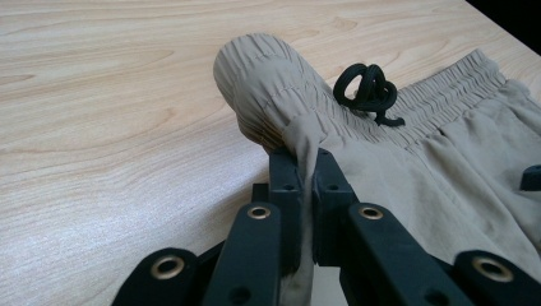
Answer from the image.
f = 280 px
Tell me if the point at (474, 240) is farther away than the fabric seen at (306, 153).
yep
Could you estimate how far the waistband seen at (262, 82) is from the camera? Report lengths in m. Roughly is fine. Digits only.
0.11
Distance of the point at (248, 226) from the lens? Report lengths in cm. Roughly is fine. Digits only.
7
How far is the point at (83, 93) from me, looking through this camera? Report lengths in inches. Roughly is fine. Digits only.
8
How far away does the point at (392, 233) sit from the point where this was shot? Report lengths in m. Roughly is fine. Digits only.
0.06
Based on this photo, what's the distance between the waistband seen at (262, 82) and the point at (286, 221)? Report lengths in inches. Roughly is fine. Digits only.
2
